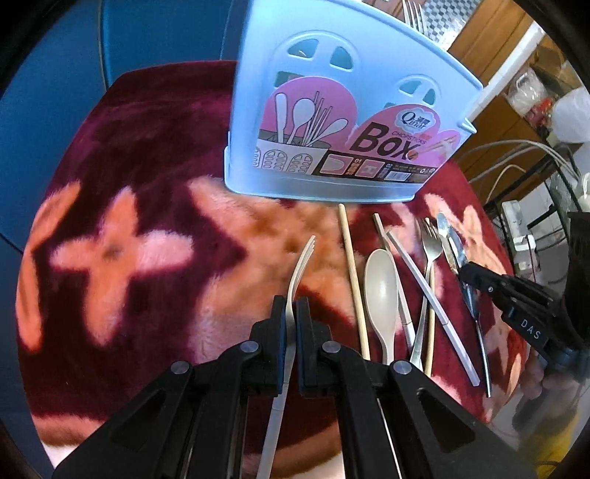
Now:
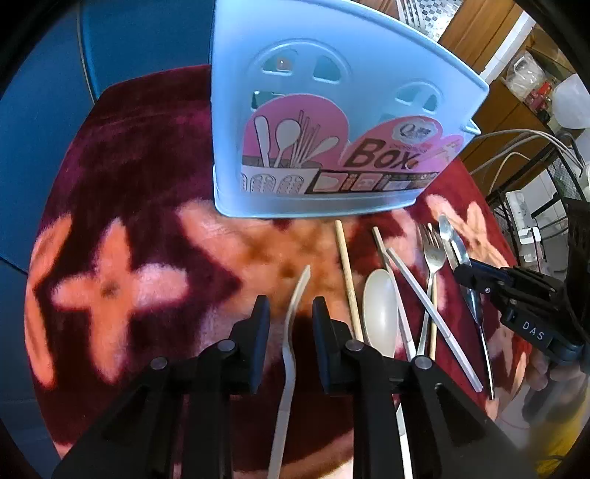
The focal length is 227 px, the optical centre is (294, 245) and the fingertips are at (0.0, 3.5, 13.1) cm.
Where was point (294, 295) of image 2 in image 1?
[297, 268]
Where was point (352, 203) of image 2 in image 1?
[355, 190]
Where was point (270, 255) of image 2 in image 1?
[276, 229]
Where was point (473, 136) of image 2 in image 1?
[469, 137]
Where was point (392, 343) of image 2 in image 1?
[392, 324]
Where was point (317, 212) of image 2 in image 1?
[322, 196]
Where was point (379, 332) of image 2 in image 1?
[380, 310]
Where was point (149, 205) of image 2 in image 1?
[160, 177]
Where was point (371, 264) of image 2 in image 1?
[372, 246]
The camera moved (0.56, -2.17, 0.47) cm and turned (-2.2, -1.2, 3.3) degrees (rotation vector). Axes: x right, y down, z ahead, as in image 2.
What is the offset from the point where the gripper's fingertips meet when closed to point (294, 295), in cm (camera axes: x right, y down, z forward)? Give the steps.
Same point in image 1: (297, 268)
Lens distortion: small
Corrected for the turn = (297, 268) rotated by (2.2, 1.2, -3.3) degrees = (303, 259)
Shift in y = 259 - 295 = -36 px
Pixels from centre = 259 - 245 = 14 px
Depth = (focal length · move down - pixels from centre · move ahead) / shift = (227 · (-2.17) - 14 · 0.47) / (-36) = (-492.59 - 6.58) / (-36) = -499.17 / (-36) = 13.9 cm
Right of the camera = (x - centre x) · depth / focal length = (294 - 294) · 13.9 / 227 = 0.0 cm
Down from the camera = (y - centre y) · depth / focal length = (295 - 245) · 13.9 / 227 = 3.1 cm
From the fingertips = (right, down, depth) - fingertips = (0.0, 3.1, 13.9) - (0.0, 3.5, 13.1) = (0.0, -0.4, 0.8) cm
If I closed now, would that point be between the fingertips? maybe
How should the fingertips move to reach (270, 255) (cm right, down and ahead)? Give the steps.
Same point in image 1: (276, 229)
Lens distortion: small
Corrected for the turn = (276, 229) rotated by (2.2, 1.2, -3.3) degrees = (280, 221)
Shift in y = 221 - 255 = -34 px
Pixels from centre = 221 - 245 = -24 px
Depth = (focal length · move down - pixels from centre · move ahead) / shift = (227 · (-2.17) - (-24) · 0.47) / (-34) = (-492.59 - (-11.28)) / (-34) = -481.31 / (-34) = 14.2 cm
Right of the camera = (x - centre x) · depth / focal length = (270 - 294) · 14.2 / 227 = -1.5 cm
Down from the camera = (y - centre y) · depth / focal length = (255 - 245) · 14.2 / 227 = 0.6 cm
From the fingertips = (right, down, depth) - fingertips = (-1.5, 0.6, 14.2) - (0.0, 3.5, 13.1) = (-1.5, -2.9, 1.1) cm
If I closed now, would that point be between the fingertips? no
